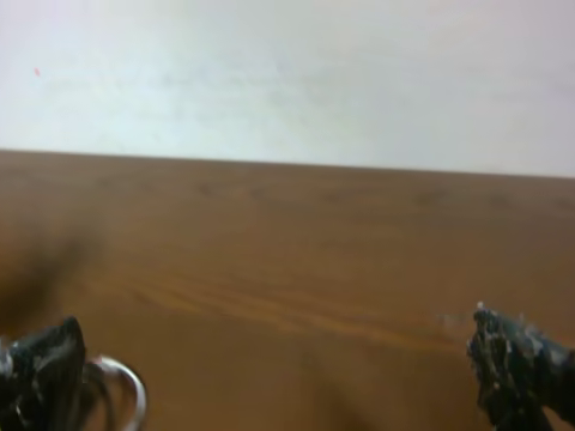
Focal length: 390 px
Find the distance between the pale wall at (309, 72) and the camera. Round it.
~56 cm
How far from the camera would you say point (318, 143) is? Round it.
~61 cm
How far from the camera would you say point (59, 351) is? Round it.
~8 cm
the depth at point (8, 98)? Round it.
~75 cm
